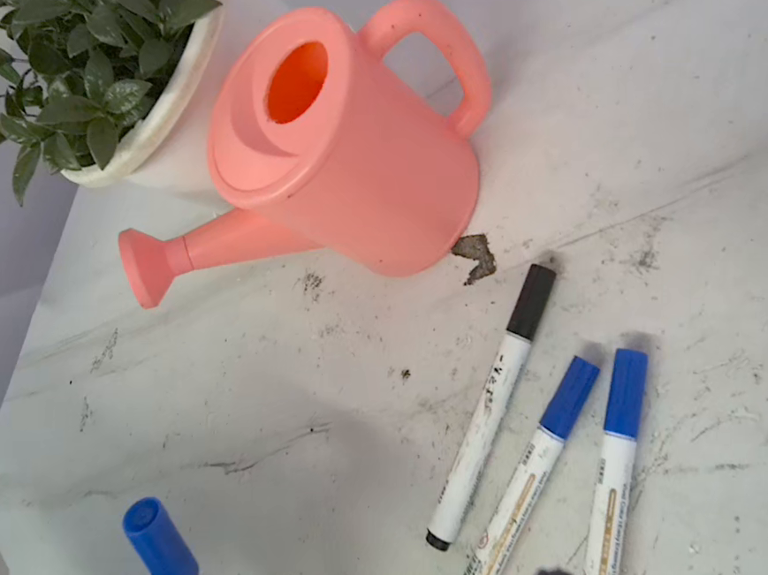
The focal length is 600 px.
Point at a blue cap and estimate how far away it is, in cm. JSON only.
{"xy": [559, 419], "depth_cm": 26.6}
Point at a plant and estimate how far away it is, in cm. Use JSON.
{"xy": [111, 3], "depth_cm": 28.6}
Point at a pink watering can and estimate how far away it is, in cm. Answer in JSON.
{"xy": [341, 165], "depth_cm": 26.1}
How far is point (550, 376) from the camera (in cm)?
28.6
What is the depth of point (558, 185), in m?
0.308
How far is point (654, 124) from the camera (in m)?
0.286
